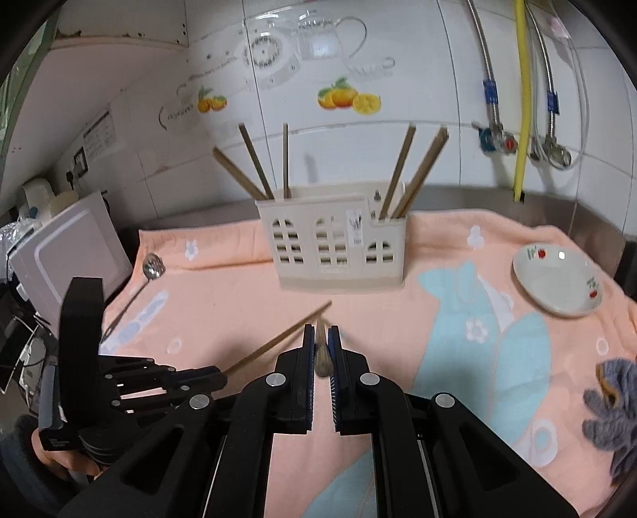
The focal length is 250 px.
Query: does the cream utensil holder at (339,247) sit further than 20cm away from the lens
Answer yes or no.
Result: yes
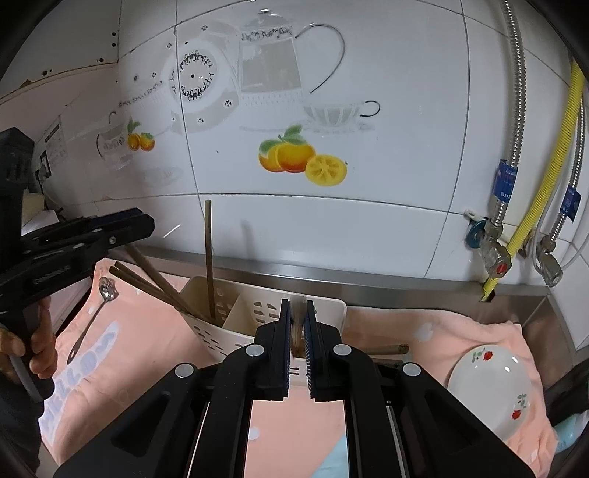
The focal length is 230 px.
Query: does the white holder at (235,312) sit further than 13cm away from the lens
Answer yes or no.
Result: yes
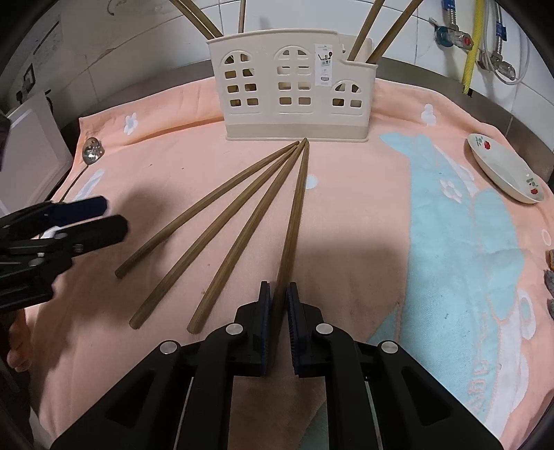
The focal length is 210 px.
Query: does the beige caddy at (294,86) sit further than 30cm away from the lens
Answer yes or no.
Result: no
